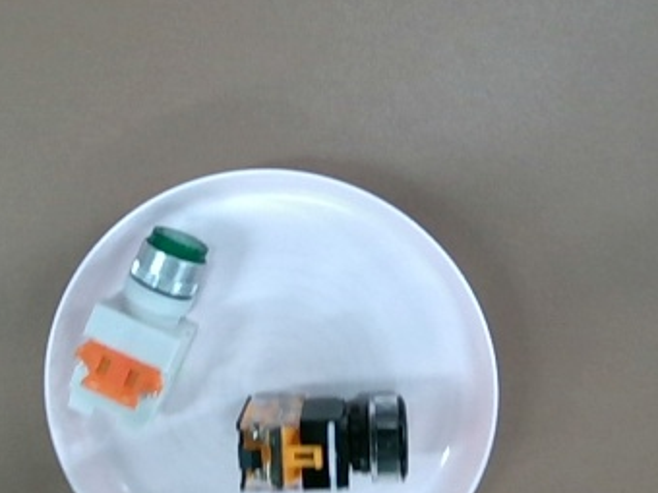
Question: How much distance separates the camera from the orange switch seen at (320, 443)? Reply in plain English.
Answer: It's roughly 28.8 cm from the lens.

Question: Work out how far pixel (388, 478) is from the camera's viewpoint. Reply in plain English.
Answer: It's roughly 29.6 cm from the lens.

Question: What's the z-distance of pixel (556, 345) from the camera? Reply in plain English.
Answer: Somewhere near 31.3 cm.

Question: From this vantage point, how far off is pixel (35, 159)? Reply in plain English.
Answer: That's 31.7 cm.

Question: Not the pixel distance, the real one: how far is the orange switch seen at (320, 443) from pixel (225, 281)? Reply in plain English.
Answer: Approximately 7.9 cm.

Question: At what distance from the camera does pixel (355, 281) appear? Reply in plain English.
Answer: Around 31.3 cm.

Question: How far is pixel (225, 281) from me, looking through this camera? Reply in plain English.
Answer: 31.7 cm from the camera.

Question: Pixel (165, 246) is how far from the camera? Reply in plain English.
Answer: Roughly 29.3 cm.

